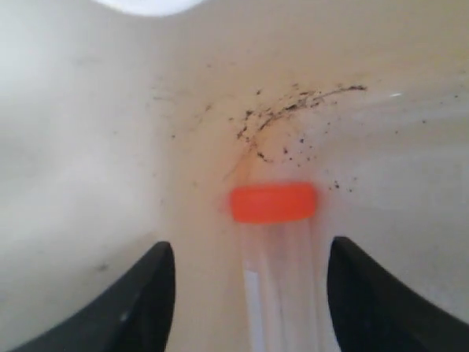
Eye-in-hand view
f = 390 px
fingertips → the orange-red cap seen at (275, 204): 4 cm
